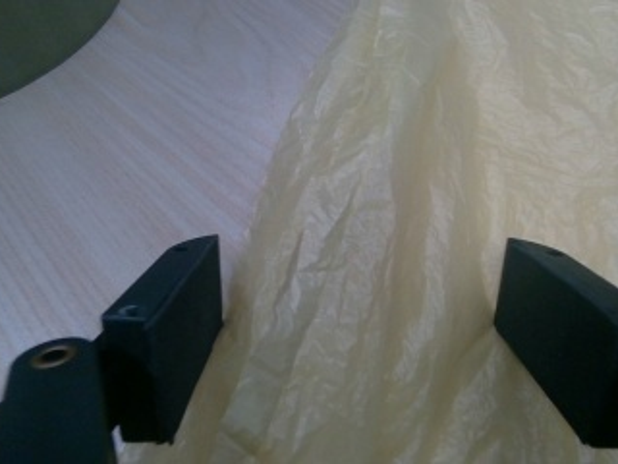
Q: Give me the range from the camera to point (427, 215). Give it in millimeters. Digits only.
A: 100
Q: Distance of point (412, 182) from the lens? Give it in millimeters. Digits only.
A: 104
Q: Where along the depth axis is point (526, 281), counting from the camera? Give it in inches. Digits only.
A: 3.2
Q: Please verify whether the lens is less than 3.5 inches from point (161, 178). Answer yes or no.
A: no
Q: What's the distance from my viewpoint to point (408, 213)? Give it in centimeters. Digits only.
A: 10.0
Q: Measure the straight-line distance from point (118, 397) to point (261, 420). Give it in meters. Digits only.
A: 0.029
